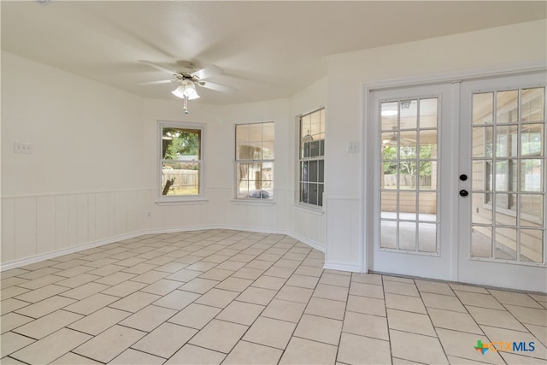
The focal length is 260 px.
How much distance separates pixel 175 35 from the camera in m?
2.69

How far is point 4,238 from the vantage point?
3051 millimetres

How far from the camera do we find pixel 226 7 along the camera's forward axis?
2246 millimetres

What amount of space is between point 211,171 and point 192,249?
1892 millimetres

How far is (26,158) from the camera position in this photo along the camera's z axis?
10.6ft

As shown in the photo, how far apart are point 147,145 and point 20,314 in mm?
3358

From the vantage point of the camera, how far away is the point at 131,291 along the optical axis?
252 centimetres

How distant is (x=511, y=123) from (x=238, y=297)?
3131mm

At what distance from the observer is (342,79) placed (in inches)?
122

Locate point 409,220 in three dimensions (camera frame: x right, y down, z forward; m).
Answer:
(1.51, 0.43, 2.93)

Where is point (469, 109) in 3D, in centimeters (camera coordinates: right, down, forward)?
(201, -74, 271)

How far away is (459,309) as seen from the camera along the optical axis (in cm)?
222

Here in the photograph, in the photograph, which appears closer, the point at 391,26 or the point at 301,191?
the point at 391,26

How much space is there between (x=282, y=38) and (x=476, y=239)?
2.88 meters

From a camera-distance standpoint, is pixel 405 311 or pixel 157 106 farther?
pixel 157 106

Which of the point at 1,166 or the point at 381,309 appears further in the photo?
the point at 1,166

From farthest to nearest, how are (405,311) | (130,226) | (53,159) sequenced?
(130,226)
(53,159)
(405,311)

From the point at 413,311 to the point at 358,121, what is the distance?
196 centimetres

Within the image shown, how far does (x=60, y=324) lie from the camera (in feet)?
6.41

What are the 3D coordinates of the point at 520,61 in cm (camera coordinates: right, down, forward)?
(234, -114, 250)

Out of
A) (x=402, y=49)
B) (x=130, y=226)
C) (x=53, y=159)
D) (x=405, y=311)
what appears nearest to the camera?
(x=405, y=311)

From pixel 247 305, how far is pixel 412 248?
191 cm

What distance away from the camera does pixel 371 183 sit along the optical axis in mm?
3057
